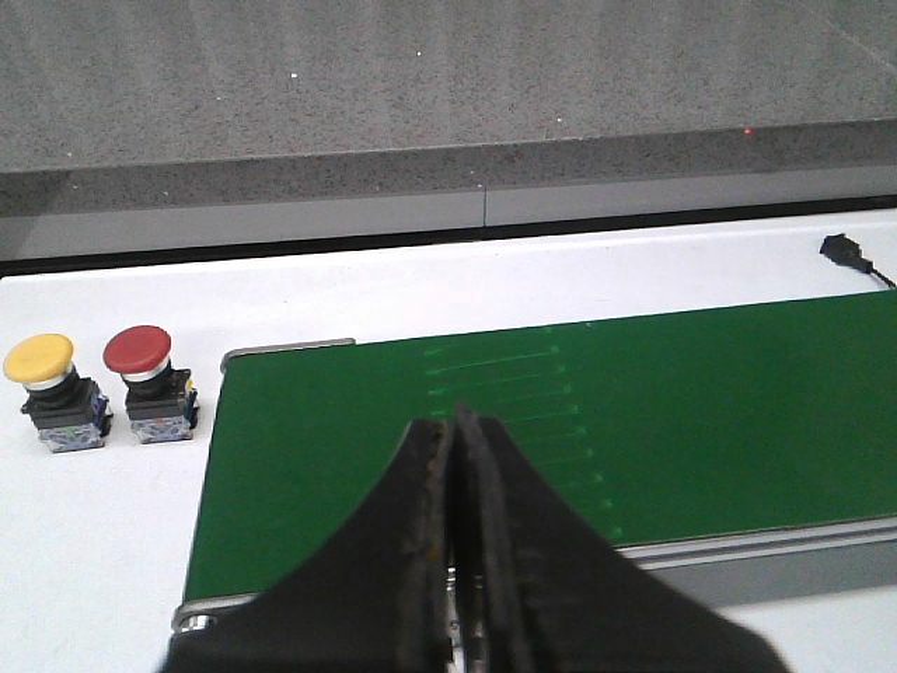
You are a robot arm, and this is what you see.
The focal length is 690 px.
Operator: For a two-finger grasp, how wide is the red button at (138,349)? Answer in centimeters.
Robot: 3.8 cm
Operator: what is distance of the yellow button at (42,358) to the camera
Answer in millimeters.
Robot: 408 mm
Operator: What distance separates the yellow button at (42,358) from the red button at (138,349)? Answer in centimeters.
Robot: 5.4 cm
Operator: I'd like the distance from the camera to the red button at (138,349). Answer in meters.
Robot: 0.413 m
